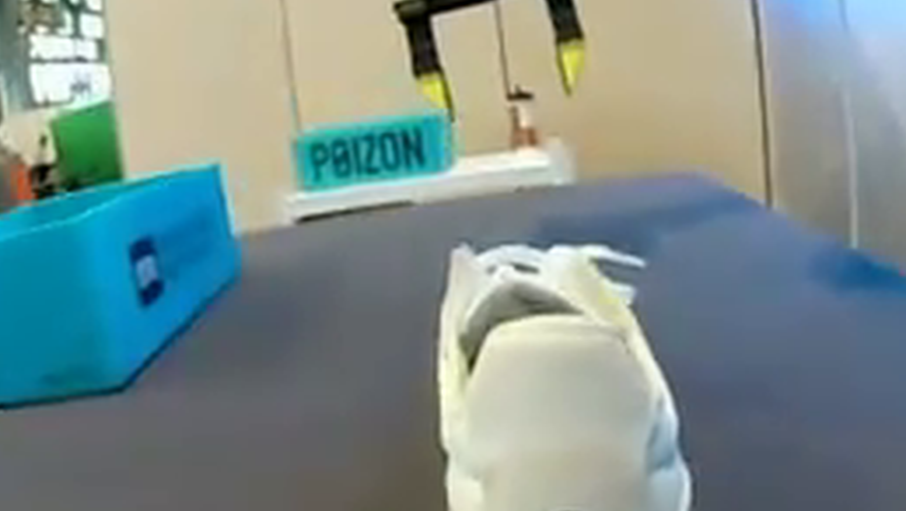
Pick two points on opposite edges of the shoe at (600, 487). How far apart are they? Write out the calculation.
True size ≈ 6.7 cm
Opposite edges: (450, 489), (692, 486)
Apparent size = √((692 - 450)² + (489 - 486)²) = 242 px
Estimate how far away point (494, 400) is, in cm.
18.2
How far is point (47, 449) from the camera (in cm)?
41.0
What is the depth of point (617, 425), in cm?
18.3
